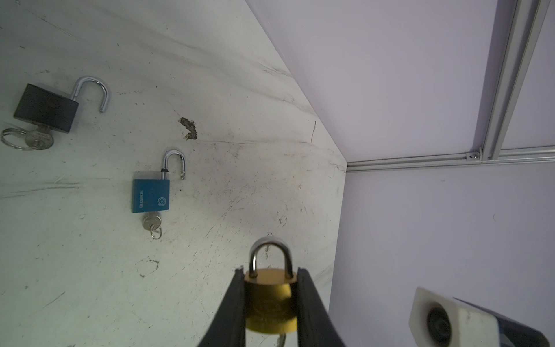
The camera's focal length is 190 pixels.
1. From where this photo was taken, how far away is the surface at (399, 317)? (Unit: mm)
Estimated at 541 millimeters.
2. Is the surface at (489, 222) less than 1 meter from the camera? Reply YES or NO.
YES
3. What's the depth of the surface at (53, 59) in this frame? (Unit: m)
Approximately 0.179 meters.
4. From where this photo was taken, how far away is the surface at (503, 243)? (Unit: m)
0.486 meters from the camera.
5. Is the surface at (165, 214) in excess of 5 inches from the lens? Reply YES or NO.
YES
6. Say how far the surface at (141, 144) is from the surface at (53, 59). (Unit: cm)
It comes to 9.6 centimeters.
